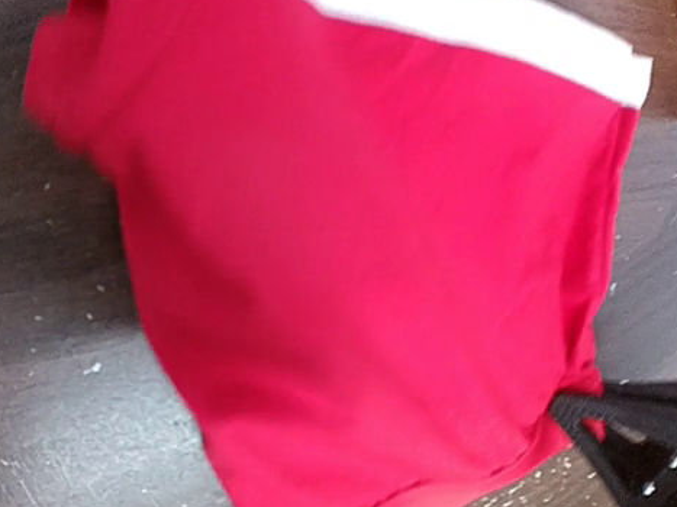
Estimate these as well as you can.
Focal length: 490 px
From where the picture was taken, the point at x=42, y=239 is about 0.110 m away.
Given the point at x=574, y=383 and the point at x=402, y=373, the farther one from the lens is the point at x=574, y=383.
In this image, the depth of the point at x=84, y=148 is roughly 0.109 m.
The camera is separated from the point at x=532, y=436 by 0.191 m.
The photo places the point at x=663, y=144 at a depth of 0.213 m.
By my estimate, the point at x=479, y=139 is 0.154 m from the camera.
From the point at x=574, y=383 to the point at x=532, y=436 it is 0.030 m.
